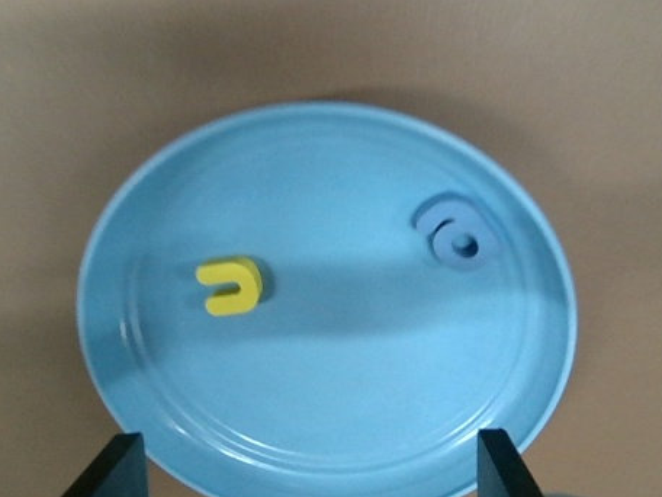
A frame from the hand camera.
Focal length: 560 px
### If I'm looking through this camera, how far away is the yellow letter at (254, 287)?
234 millimeters.

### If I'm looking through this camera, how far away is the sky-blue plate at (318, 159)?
214 millimeters.

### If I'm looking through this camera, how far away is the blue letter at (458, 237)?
222 millimeters.

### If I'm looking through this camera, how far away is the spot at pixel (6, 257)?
245 millimeters.

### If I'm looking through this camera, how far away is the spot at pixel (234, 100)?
210 millimeters.

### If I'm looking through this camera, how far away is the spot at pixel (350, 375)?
257 millimeters.

